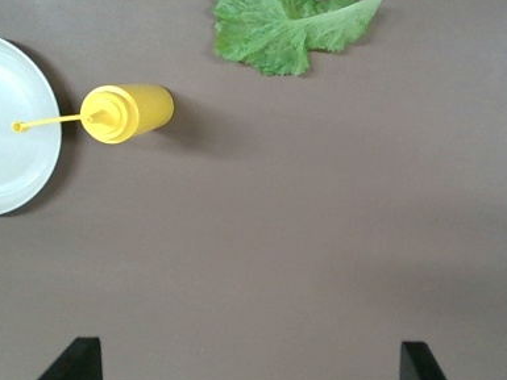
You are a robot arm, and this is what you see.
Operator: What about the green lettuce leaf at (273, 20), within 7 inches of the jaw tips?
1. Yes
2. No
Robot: 2. No
